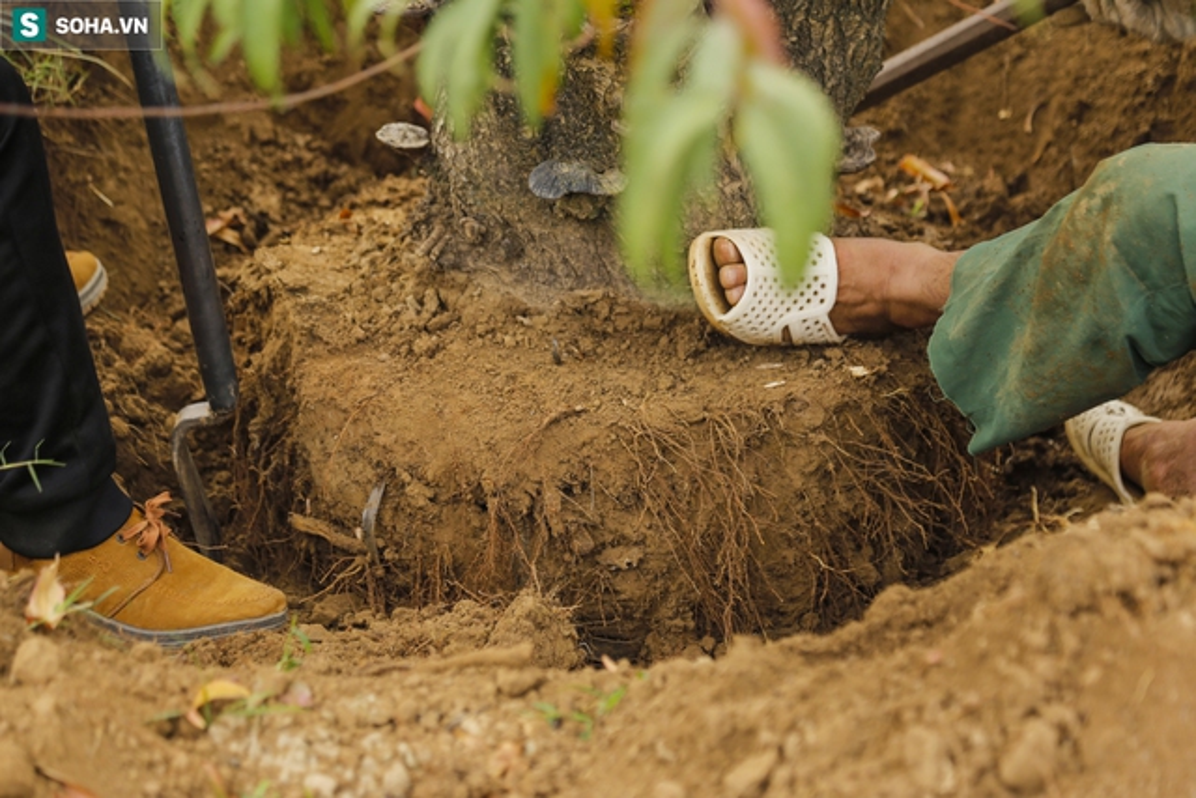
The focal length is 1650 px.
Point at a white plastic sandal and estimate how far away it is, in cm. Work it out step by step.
Location: (768, 290)
Edges: (690, 270), (834, 305)
Span in the image = √((834 − 690)² + (305 − 270)²) = 148 px
Physical span ≈ 14.3 cm
Depth = focal length × physical span / span in the image = 1650 × 14.3 / 148 = 159.4 cm
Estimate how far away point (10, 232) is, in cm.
133.2
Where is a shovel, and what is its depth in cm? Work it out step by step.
Location: (193, 281)
Edges: (142, 0), (215, 555)
Span in the image = √((215 − 142)² + (555 − 0)²) = 560 px
Physical span ≈ 51.7 cm
Depth = focal length × physical span / span in the image = 1650 × 51.7 / 560 = 152.3 cm
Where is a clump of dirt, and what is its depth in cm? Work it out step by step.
Location: (585, 447)
Edges: (249, 374), (978, 531)
Span in the image = √((978 − 249)² + (531 − 374)²) = 746 px
Physical span ≈ 71.5 cm
Depth = focal length × physical span / span in the image = 1650 × 71.5 / 746 = 158.1 cm
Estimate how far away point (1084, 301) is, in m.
1.40
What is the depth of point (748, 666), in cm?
116.1
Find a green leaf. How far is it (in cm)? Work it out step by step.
Location: (789, 157)
Edges: (778, 68), (800, 275)
Span in the image = √((800 − 778)² + (275 − 68)²) = 208 px
Physical span ≈ 11.0 cm
Depth = focal length × physical span / span in the image = 1650 × 11.0 / 208 = 87.3 cm
